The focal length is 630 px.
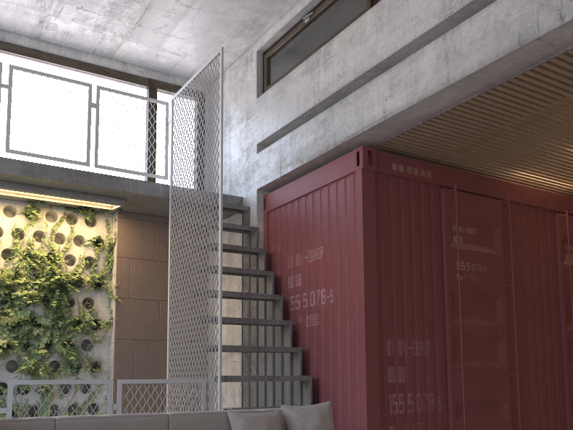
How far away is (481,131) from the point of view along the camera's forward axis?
6.04 meters

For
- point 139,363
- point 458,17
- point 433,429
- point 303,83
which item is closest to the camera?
point 458,17

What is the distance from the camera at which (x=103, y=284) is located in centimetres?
783

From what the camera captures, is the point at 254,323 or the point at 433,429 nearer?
the point at 433,429

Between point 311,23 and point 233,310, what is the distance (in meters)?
3.42

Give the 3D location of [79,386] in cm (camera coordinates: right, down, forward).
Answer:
(-243, 200, 729)

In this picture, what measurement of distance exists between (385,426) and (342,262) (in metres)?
1.63

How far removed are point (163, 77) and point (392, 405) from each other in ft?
18.0

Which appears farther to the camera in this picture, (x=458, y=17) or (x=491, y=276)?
(x=491, y=276)

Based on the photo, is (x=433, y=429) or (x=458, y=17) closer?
(x=458, y=17)

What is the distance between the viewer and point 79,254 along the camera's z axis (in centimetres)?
774

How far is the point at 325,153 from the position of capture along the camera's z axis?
21.5ft

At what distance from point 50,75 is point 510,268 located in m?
5.40

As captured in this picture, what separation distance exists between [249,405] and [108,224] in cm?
287

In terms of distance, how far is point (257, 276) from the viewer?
283 inches

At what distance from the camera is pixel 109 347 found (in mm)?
7677

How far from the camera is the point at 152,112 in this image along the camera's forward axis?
28.6 ft

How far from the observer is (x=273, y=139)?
303 inches

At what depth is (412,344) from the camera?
237 inches

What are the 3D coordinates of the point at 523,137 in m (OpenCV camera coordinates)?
(2.26, -0.72, 6.15)

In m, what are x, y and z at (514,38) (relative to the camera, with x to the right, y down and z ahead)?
(1.59, -1.22, 4.62)

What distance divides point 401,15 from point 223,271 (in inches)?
123

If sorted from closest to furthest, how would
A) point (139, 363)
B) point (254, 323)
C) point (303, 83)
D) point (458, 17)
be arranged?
point (458, 17) < point (254, 323) < point (303, 83) < point (139, 363)
